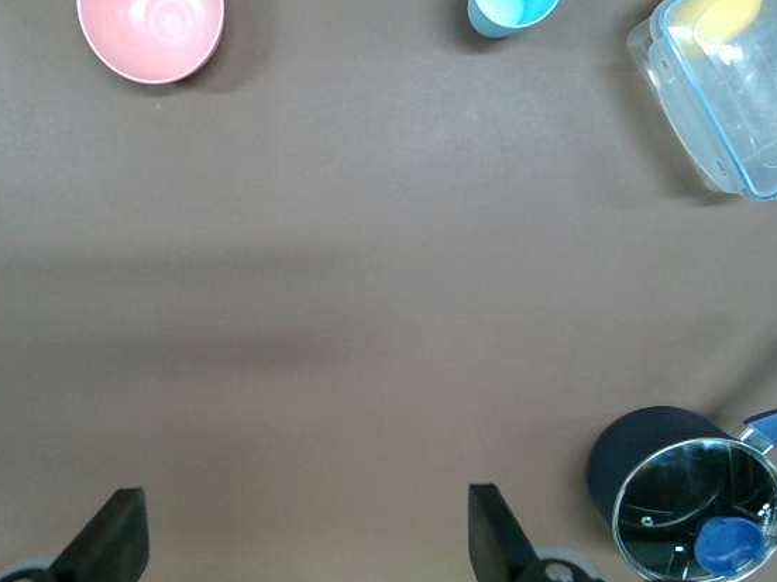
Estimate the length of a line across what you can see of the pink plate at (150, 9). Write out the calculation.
True size ≈ 13.0 cm
Edge pixels: (79, 19), (223, 19)
Size in the image = 223 − 79 = 144 px
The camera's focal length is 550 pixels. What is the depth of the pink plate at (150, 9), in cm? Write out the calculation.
Distance = focal length × true size ÷ size in the image = 550 × 13.0 ÷ 144 = 49.7 cm
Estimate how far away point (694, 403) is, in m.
0.60
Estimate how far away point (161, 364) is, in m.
0.62
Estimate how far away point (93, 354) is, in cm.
62.1
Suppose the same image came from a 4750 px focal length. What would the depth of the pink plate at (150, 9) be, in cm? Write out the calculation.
Distance = focal length × true size ÷ size in the image = 4750 × 13.0 ÷ 144 = 428.8 cm
